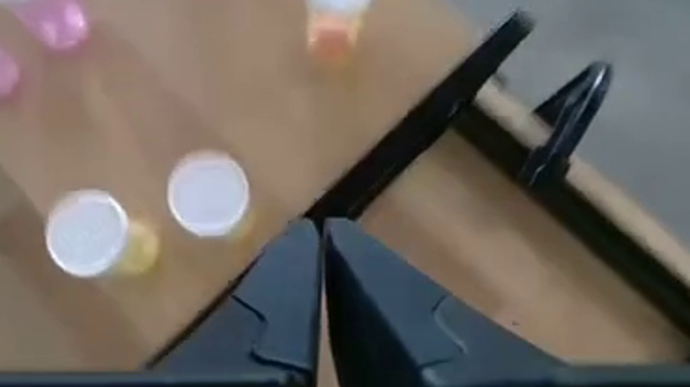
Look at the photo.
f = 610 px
Hey, can you tell me if the white cap located at (206, 186) is wider than 0.5 inches?
Answer:
yes
Would the white cap located at (206, 186) need to be nudged right or left to be horizontally centred in the image?
Answer:
right
